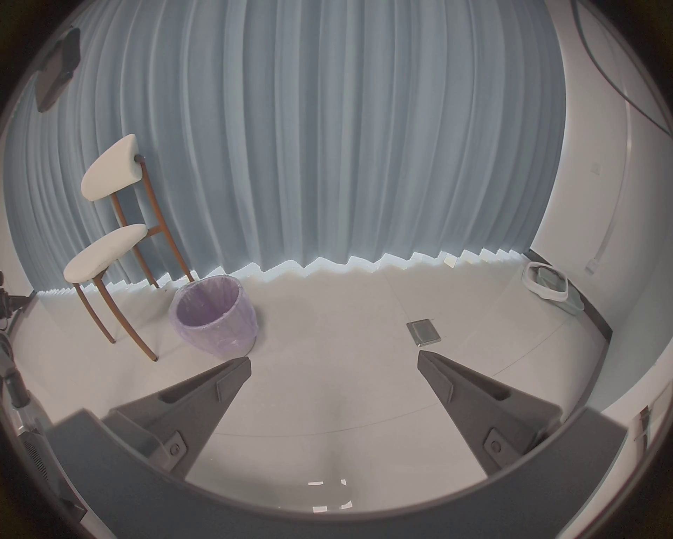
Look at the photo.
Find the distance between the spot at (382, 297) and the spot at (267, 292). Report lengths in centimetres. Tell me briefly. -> About 53.6cm, straight-line.
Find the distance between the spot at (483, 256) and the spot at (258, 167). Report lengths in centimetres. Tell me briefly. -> About 144.3cm, straight-line.
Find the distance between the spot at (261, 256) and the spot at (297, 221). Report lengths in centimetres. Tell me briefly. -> About 25.7cm, straight-line.
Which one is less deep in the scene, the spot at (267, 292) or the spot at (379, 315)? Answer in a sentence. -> The nearer one is the spot at (379, 315).
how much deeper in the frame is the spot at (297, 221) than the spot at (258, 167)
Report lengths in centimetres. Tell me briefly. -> Around 15.2cm, I think.
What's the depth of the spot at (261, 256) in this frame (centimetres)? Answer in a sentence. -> The spot at (261, 256) sits about 87.0cm away.
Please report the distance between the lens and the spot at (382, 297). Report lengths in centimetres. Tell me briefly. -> Estimated at 79.6cm.
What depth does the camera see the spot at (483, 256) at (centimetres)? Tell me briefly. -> About 104.5cm.
